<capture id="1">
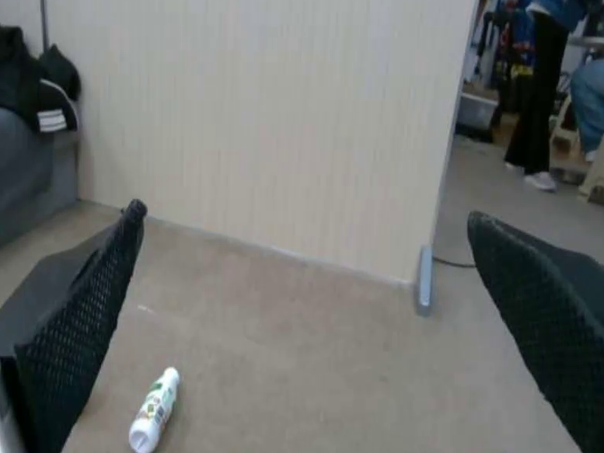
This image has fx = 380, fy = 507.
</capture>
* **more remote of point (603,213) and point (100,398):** point (603,213)
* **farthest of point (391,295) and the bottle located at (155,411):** point (391,295)
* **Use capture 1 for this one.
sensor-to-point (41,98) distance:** 107.5 cm
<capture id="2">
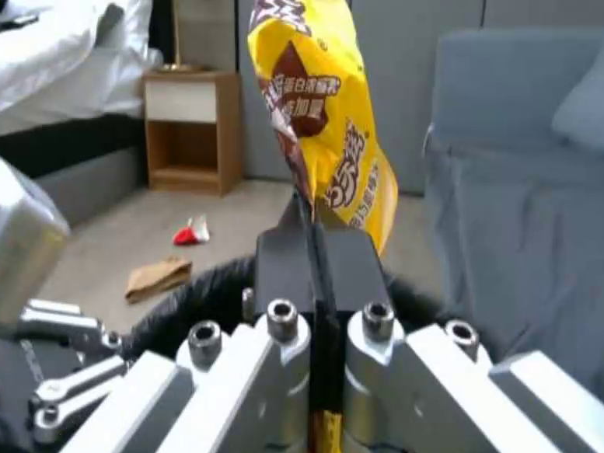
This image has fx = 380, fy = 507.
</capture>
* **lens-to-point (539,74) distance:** 142.0 cm
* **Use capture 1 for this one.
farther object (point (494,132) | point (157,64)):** point (494,132)
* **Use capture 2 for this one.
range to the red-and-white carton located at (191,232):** 136.8 cm
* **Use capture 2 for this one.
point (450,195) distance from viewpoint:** 83.6 cm
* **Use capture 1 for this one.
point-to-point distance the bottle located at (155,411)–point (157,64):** 84.8 cm
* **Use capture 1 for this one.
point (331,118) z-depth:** 112.1 cm
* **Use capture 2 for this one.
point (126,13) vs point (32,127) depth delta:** 28.8 cm
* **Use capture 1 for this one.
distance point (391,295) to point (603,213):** 183.8 cm
